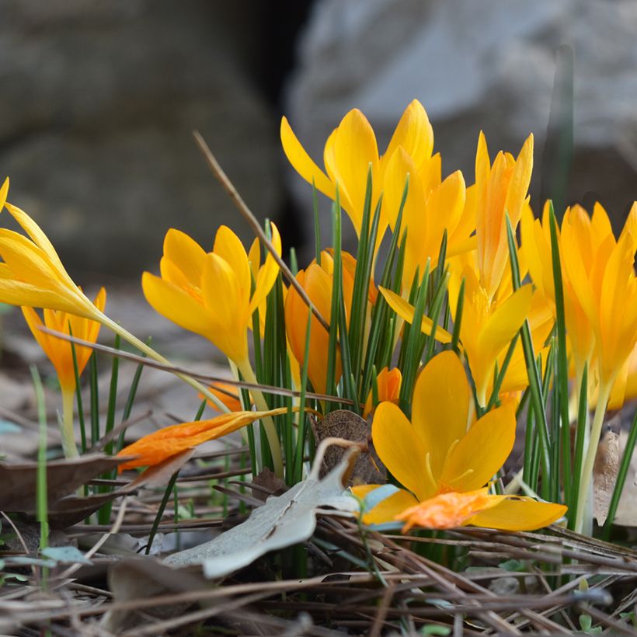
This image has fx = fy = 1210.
### Give the depth of the open crocus bloom at pixel <449, 458> relative to the camera. Reply in plain English.
In camera coordinates, the open crocus bloom at pixel <449, 458> has a depth of 35.7 centimeters.

### Would a ruler show the yellow crocus flower at pixel <216, 298> as wider than 1.8 centimeters? Reply YES or NO.
YES

### Estimate the physical length of the thin brown stick at pixel <189, 372> from the picture. Reply in plain English.
Measured along its longest side, the thin brown stick at pixel <189, 372> is about 9.7 centimeters.

### Longest visible extent of the yellow crocus flower at pixel <216, 298>? Reply in plain English.
The real-world length of the yellow crocus flower at pixel <216, 298> comes to approximately 8.0 centimeters.

